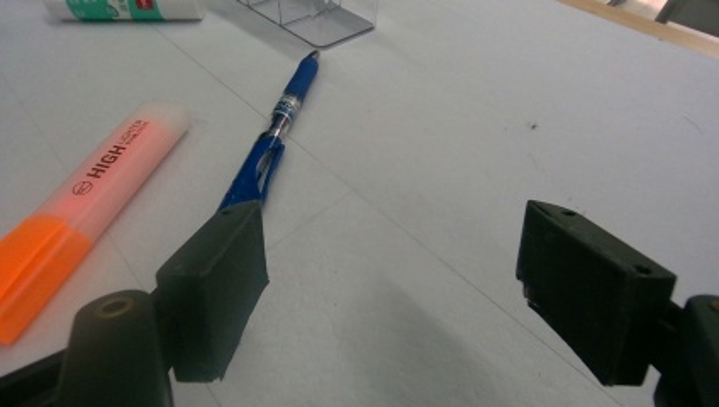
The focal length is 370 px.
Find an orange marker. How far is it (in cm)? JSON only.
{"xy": [46, 246], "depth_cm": 12.7}
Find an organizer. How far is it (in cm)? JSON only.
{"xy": [326, 21], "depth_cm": 28.0}
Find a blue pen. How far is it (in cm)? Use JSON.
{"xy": [250, 183], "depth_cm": 15.9}
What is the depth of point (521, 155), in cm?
19.7
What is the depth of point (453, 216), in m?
0.17
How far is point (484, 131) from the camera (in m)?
0.21
